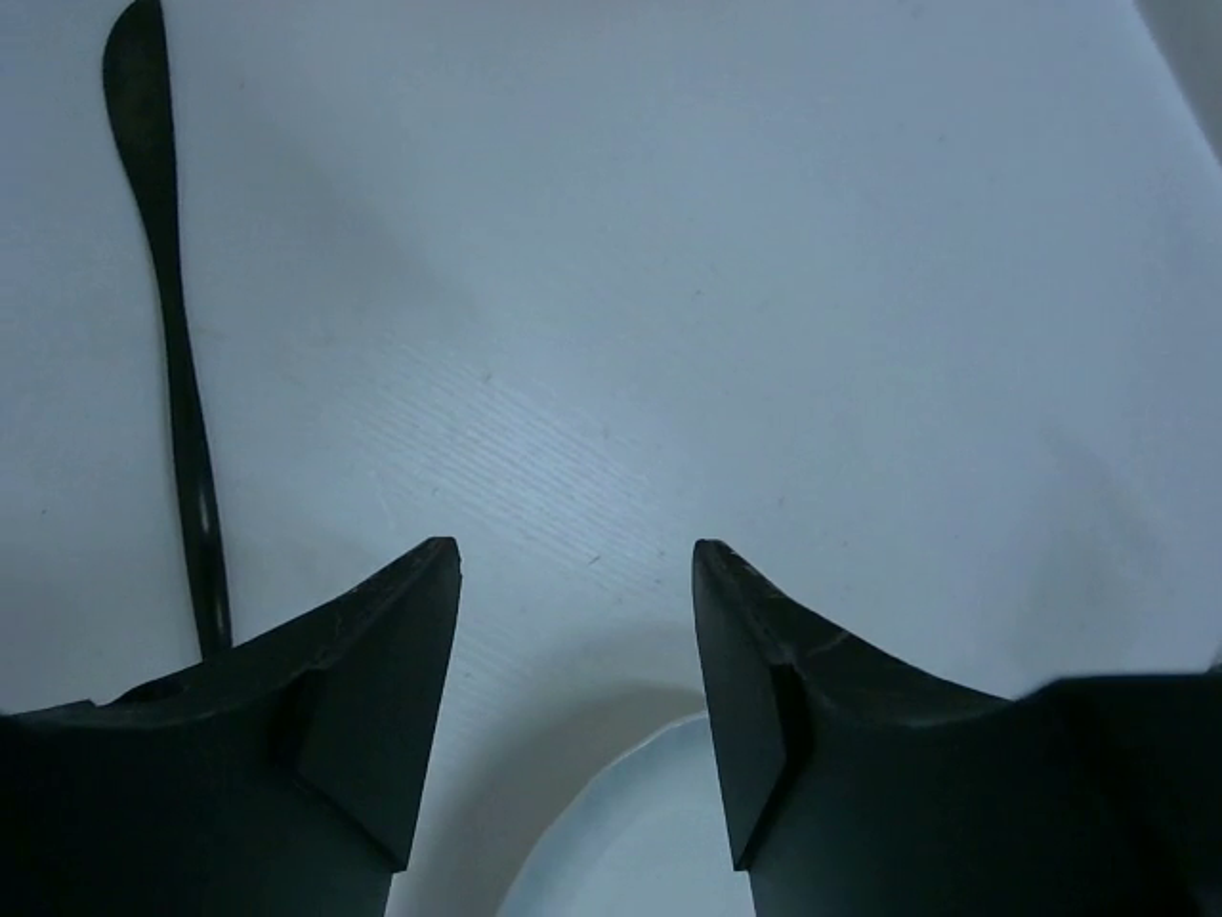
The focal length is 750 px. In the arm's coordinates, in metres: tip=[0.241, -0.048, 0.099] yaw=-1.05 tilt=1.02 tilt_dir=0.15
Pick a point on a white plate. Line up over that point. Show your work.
White plate: pixel (638, 849)
Where the gripper would land: (440, 528)
Error right in the image ~ 0.075 m
Error up in the image ~ -0.120 m
Image right, in the arm's axes = (cos(yaw), sin(yaw)) = (cos(-1.05), sin(-1.05)) = (0.498, -0.867)
Image up, in the arm's axes = (-sin(yaw), cos(yaw)) = (0.867, 0.498)
Move = error right * image right + error up * image up = 0.075 * (0.498, -0.867) + (-0.120) * (0.867, 0.498) = (-0.067, -0.125) m
New position = tip + move = (0.241, -0.048) + (-0.067, -0.125) = (0.174, -0.173) m
Distance to move = sqrt((-0.067)**2 + (-0.125)**2) = 0.142 m
Lined up before moving (within 0.02 m)? 0.142 >= 0.02, so no
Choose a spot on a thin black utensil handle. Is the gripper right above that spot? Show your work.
Thin black utensil handle: pixel (138, 58)
Where the gripper would land: (440, 528)
Error right in the image ~ -0.080 m
Error up in the image ~ 0.123 m
Image right, in the arm's axes = (cos(yaw), sin(yaw)) = (cos(-1.05), sin(-1.05)) = (0.498, -0.867)
Image up, in the arm's axes = (-sin(yaw), cos(yaw)) = (0.867, 0.498)
Move = error right * image right + error up * image up = -0.080 * (0.498, -0.867) + 0.123 * (0.867, 0.498) = (0.067, 0.131) m
New position = tip + move = (0.241, -0.048) + (0.067, 0.131) = (0.308, 0.083) m
Distance to move = sqrt(0.067**2 + 0.131**2) = 0.147 m
Lined up (within 0.02 m)? 0.147 >= 0.02, so no
